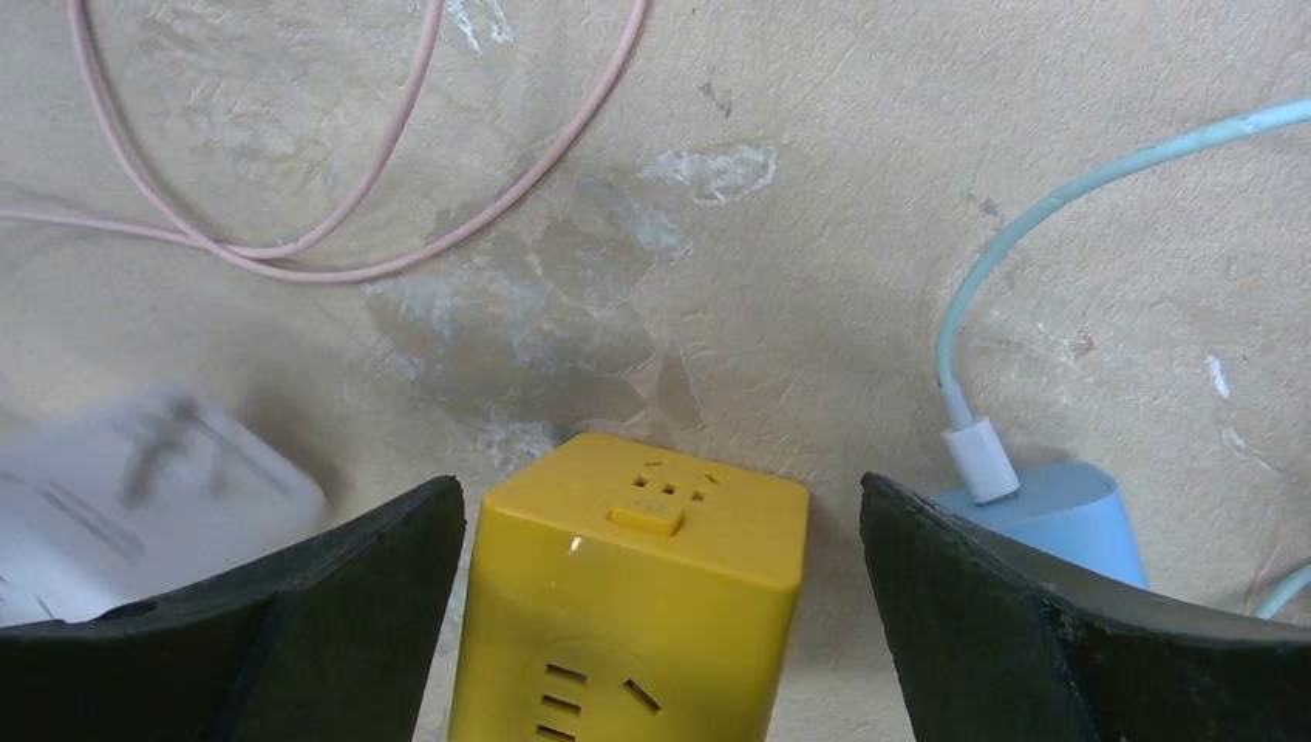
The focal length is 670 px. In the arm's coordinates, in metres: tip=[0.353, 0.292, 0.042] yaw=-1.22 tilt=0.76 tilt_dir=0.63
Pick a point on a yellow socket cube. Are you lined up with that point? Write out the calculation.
Yellow socket cube: at (634, 603)
Spot straight below the gripper: (659, 498)
Offset right in the image ≈ 0.005 m (measured in the arm's xy plane; from this camera angle, the point appears left of the landing spot)
Offset up in the image ≈ -0.008 m
Image right, in the arm's axes = (cos(yaw), sin(yaw)) = (cos(-1.22), sin(-1.22)) = (0.344, -0.939)
Image up, in the arm's axes = (-sin(yaw), cos(yaw)) = (0.939, 0.344)
Move = offset right * image right + offset up * image up = 0.005 * (0.344, -0.939) + (-0.008) * (0.939, 0.344) = (-0.006, -0.007) m
Goal = tip + move = (0.353, 0.292) + (-0.006, -0.007) = (0.347, 0.285) m
Length of the move = sqrt((-0.006)^2 + (-0.007)^2) = 0.009 m
Lined up (within 0.02 m)? 0.009 < 0.02, so yes
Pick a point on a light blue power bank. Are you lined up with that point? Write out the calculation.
Light blue power bank: at (1052, 510)
Spot straight below the gripper: (659, 498)
Offset right in the image ≈ 0.079 m
Offset up in the image ≈ 0.003 m
Image right, in the arm's axes = (cos(yaw), sin(yaw)) = (cos(-1.22), sin(-1.22)) = (0.344, -0.939)
Image up, in the arm's axes = (-sin(yaw), cos(yaw)) = (0.939, 0.344)
Move = offset right * image right + offset up * image up = 0.079 * (0.344, -0.939) + 0.003 * (0.939, 0.344) = (0.030, -0.073) m
Goal = tip + move = (0.353, 0.292) + (0.030, -0.073) = (0.383, 0.219) m
Length of the move = sqrt(0.030^2 + (-0.073)^2) = 0.079 m
Lined up (within 0.02 m)? 0.079 >= 0.02, so no
